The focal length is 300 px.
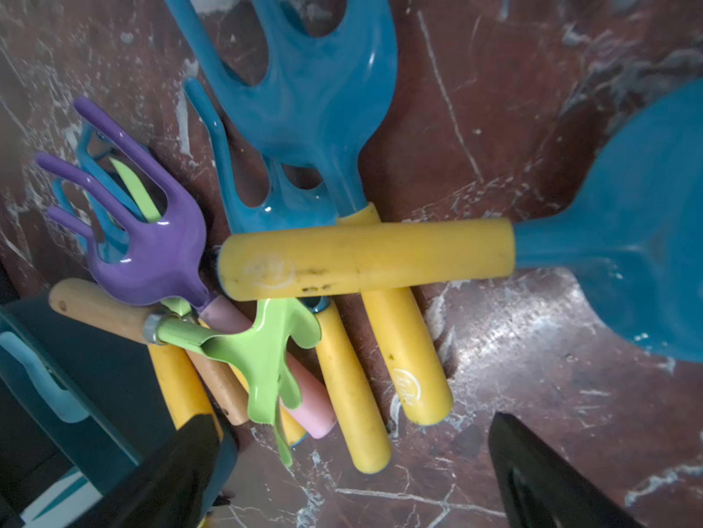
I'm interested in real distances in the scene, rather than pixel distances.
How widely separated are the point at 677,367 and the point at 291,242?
15.2cm

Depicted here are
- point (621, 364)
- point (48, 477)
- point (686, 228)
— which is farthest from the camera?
point (48, 477)

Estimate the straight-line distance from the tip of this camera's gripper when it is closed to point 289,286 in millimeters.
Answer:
49

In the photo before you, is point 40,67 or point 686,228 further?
point 40,67

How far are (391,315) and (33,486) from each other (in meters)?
0.602

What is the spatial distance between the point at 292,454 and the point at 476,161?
0.252 meters

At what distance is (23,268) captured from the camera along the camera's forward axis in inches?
13.60

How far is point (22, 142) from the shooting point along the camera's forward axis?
0.243 meters

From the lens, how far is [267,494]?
11.97 inches

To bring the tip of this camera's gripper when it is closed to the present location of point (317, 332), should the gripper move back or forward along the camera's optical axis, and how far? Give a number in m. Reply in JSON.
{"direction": "forward", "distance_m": 0.037}

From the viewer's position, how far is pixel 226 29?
0.443ft

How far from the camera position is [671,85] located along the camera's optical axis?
8.6 cm

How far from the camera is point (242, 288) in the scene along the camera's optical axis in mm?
111

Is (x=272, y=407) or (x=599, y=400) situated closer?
(x=599, y=400)

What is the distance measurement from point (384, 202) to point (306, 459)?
0.705ft

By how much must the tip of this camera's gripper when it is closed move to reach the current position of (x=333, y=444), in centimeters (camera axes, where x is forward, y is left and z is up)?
(12.8, 1.4, -7.6)

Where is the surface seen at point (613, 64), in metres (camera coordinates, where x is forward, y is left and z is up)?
(0.089, -0.080, 0.057)

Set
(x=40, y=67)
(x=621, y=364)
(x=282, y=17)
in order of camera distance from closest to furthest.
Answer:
(x=282, y=17)
(x=621, y=364)
(x=40, y=67)

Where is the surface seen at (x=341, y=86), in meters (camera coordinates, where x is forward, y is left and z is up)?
(0.100, 0.004, 0.056)

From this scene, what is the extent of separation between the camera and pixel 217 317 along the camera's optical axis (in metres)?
0.174

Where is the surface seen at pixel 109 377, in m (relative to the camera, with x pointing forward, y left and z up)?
(0.235, 0.192, -0.084)

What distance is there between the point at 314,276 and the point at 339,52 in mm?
69

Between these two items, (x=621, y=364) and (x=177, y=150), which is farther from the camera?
(x=177, y=150)

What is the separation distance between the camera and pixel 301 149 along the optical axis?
4.50 inches

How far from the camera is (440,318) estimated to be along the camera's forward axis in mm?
148

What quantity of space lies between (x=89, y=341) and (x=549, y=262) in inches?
12.48

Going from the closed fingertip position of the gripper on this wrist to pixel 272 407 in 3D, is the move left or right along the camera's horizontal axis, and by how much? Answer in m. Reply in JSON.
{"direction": "left", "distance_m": 0.045}
